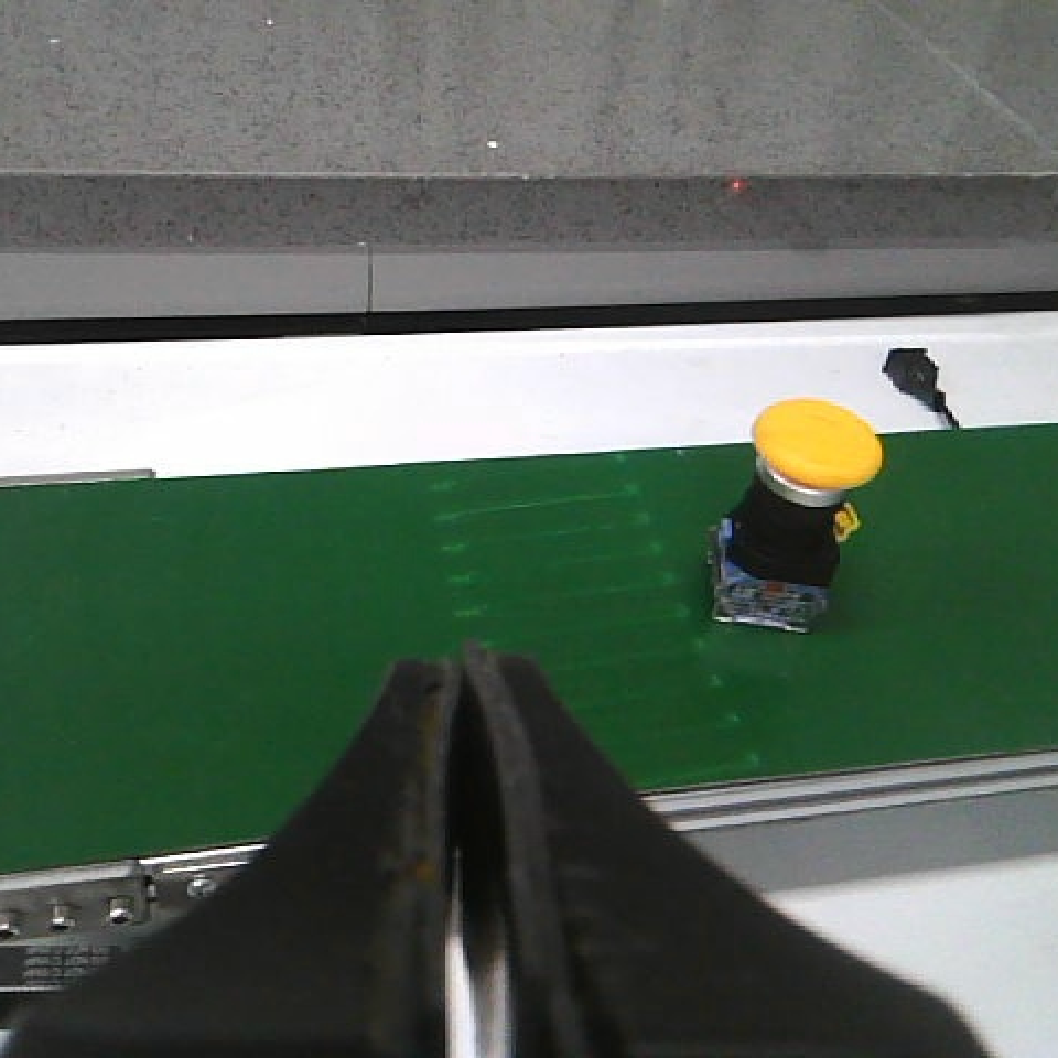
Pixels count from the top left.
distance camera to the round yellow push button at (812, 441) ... 33.0cm
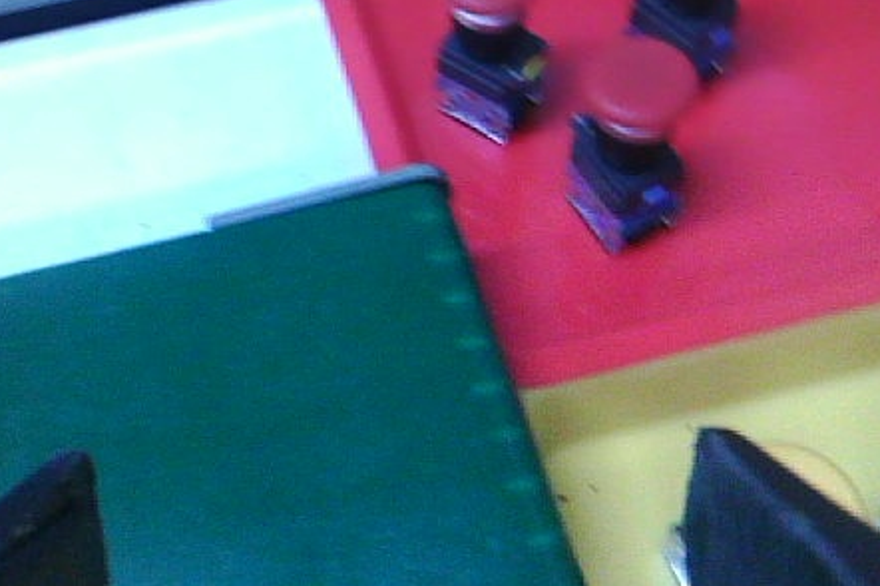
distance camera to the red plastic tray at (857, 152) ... 39.2cm
